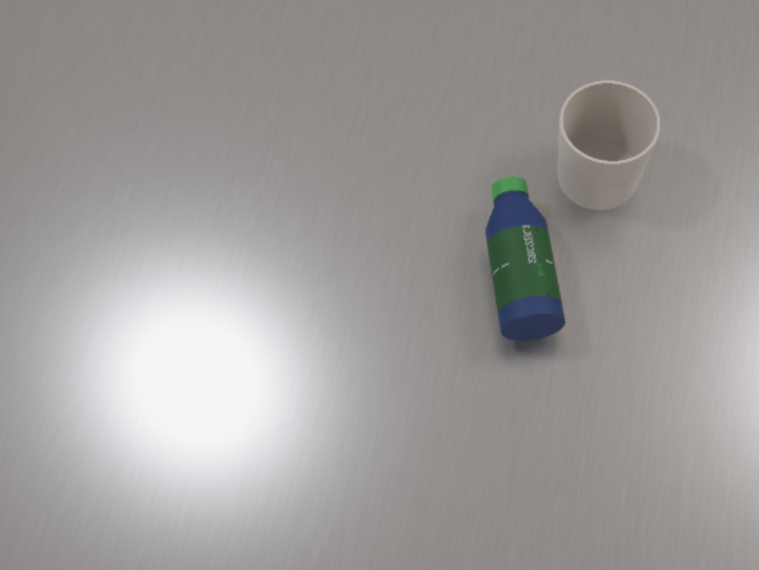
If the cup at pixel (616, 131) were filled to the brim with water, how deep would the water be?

7.1 cm

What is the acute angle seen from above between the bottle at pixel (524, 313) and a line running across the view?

85°

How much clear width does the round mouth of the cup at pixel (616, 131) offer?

7.4 cm

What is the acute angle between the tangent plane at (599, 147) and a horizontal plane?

2°

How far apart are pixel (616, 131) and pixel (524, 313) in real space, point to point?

20.2 cm

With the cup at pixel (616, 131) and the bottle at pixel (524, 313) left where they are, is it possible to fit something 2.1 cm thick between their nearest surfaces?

Yes

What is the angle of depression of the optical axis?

64°

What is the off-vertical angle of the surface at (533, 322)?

1°

